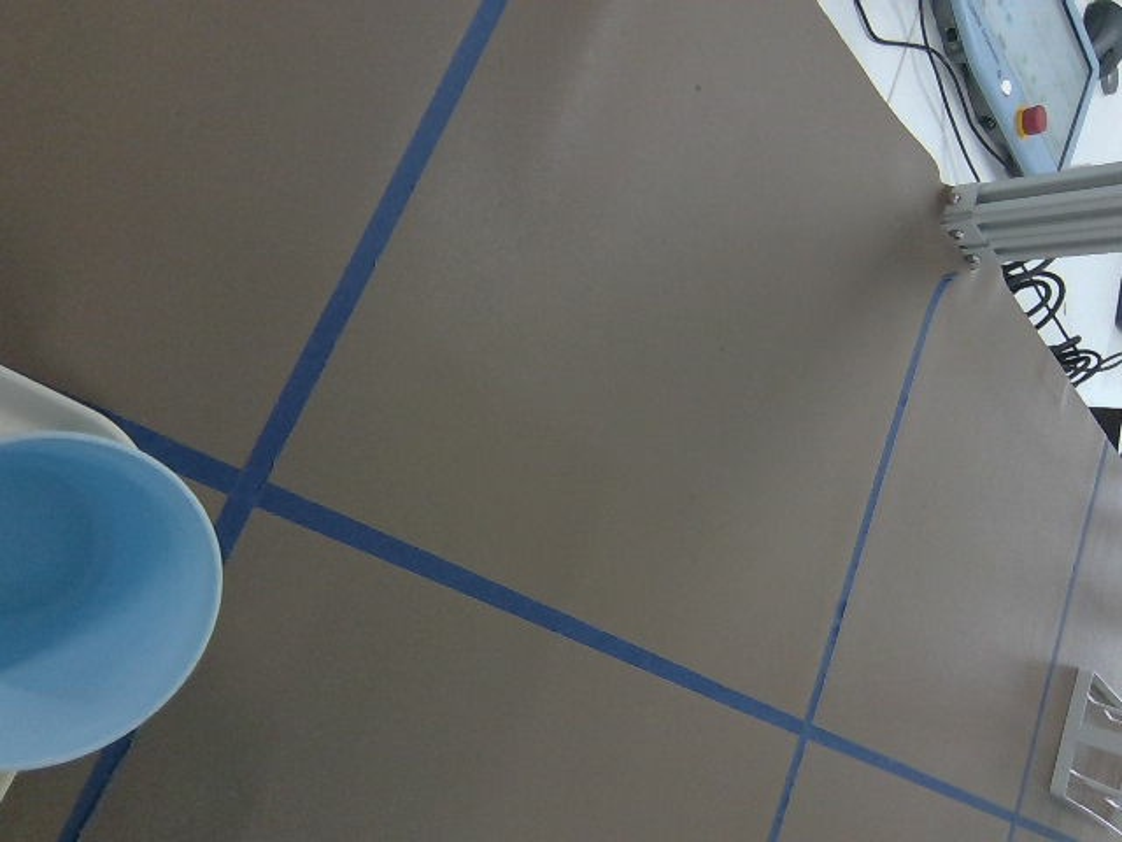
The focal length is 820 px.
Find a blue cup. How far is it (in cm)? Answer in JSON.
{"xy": [111, 565], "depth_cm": 24.9}
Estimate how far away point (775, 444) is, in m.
0.491
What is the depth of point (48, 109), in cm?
24.8
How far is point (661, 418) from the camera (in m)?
0.427
